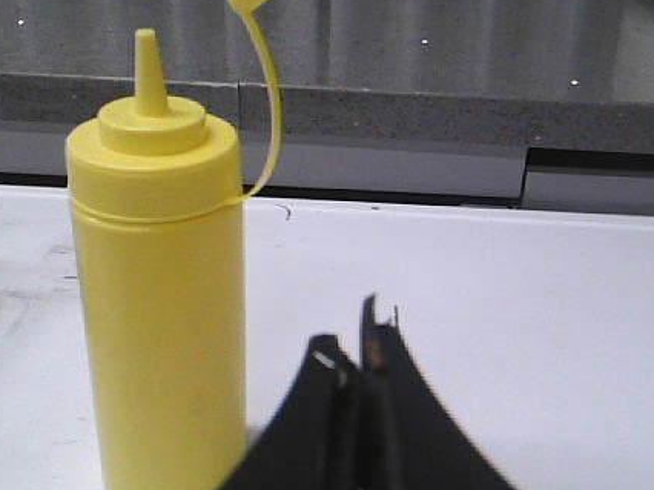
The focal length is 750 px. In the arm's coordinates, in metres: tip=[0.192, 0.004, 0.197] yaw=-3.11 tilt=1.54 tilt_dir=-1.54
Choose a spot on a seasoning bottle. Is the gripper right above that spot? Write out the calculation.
Seasoning bottle: pixel (157, 307)
Where the gripper would land: below the picture
Error right in the picture ≈ -0.069 m
Error up in the picture ≈ 0.135 m
Picture right, in the arm's axes = (cos(yaw), sin(yaw)) = (cos(-3.11), sin(-3.11)) = (-1.000, -0.032)
Picture up, in the arm's axes = (-sin(yaw), cos(yaw)) = (0.032, -1.000)
Move = error right · picture right + error up · picture up = -0.069 · (-1.000, -0.032) + 0.135 · (0.032, -1.000) = (0.073, -0.133) m
Target = tip + move = (0.192, 0.004) + (0.073, -0.133) = (0.265, -0.129) m
Length of the move = √(0.073² + (-0.133)²) = 0.152 m
Lined up (within 0.02 m)? 0.152 ≥ 0.02, so no
